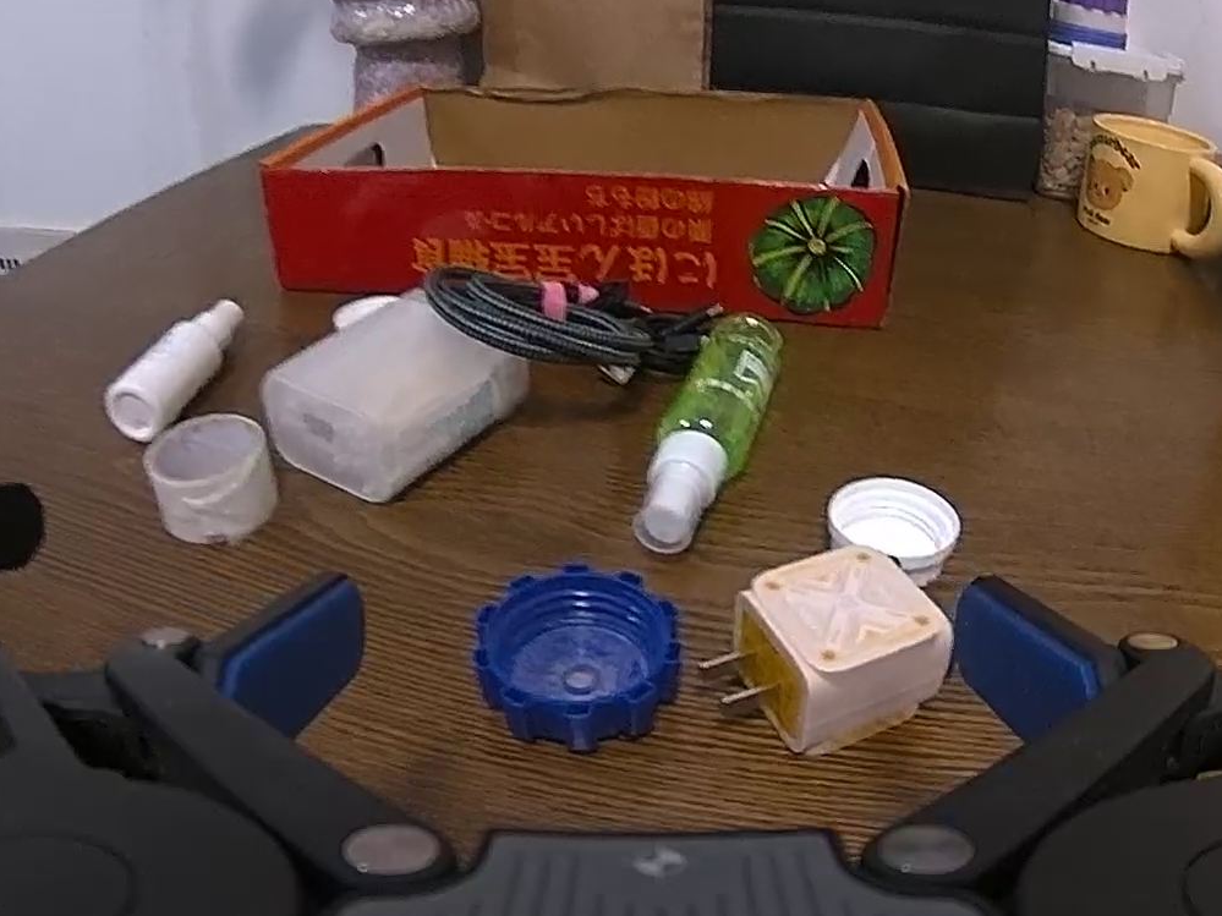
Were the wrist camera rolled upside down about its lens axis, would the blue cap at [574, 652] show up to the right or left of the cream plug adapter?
right
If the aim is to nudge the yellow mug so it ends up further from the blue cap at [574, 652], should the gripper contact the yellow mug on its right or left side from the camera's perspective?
left
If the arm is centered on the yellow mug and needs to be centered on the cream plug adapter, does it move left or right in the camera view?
left
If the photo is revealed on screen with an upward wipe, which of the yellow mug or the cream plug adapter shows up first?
the cream plug adapter
